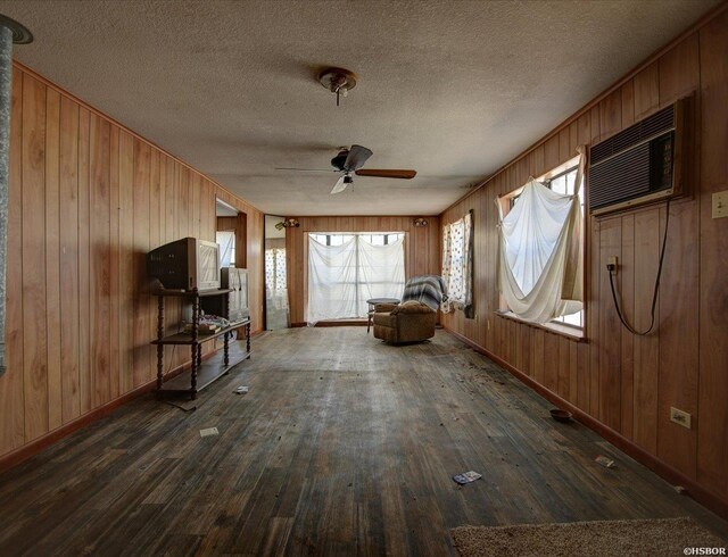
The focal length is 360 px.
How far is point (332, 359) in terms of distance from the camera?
449 centimetres

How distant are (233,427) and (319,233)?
520 cm

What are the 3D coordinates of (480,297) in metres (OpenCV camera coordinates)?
(1.58, 0.25, 4.83)

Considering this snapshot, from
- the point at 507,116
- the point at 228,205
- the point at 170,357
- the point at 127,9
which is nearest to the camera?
the point at 127,9

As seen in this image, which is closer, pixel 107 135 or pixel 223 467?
pixel 223 467

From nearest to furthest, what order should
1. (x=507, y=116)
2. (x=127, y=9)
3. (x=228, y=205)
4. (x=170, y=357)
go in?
(x=127, y=9) < (x=507, y=116) < (x=170, y=357) < (x=228, y=205)

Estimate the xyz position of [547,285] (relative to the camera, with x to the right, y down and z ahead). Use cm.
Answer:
(153, 6, 296)

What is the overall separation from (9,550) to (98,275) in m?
1.77

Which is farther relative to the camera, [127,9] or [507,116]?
[507,116]

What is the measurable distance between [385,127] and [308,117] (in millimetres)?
625

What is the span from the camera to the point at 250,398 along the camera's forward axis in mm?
3117

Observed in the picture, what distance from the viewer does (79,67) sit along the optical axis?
2.06 m

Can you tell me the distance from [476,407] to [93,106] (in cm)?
364

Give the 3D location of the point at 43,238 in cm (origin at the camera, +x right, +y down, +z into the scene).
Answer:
(-197, -25, 220)

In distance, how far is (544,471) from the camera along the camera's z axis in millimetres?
1958

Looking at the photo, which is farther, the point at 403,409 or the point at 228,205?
the point at 228,205

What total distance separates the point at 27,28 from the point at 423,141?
8.59 feet

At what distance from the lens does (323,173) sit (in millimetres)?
4164

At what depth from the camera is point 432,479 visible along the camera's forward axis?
1.88m

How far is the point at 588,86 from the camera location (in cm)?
225

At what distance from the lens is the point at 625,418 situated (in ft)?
7.12

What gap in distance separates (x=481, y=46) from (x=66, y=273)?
9.47ft

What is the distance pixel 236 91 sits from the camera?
2.31 meters
